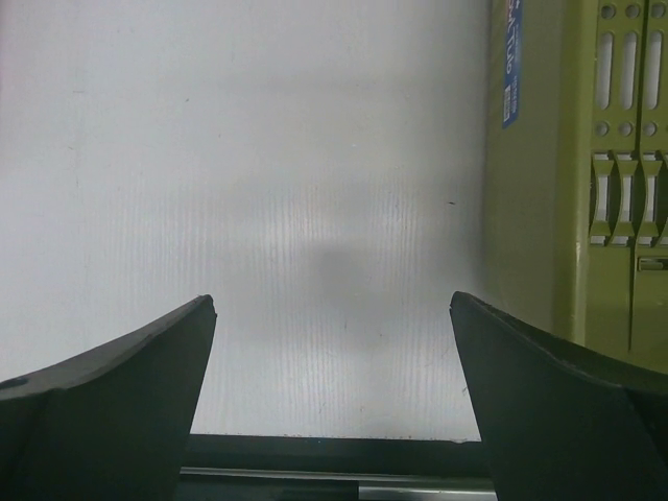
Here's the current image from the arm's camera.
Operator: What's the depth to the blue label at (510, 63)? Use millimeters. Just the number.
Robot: 220
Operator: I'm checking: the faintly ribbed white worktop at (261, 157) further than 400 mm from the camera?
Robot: No.
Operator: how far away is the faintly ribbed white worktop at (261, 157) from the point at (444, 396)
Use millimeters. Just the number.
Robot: 228
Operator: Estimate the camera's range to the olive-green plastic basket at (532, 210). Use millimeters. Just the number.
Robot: 172
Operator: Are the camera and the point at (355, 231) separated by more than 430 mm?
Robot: No.
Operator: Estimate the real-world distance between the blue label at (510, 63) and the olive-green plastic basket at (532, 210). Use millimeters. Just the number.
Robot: 98
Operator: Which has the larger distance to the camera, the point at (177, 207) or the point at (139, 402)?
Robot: point at (177, 207)
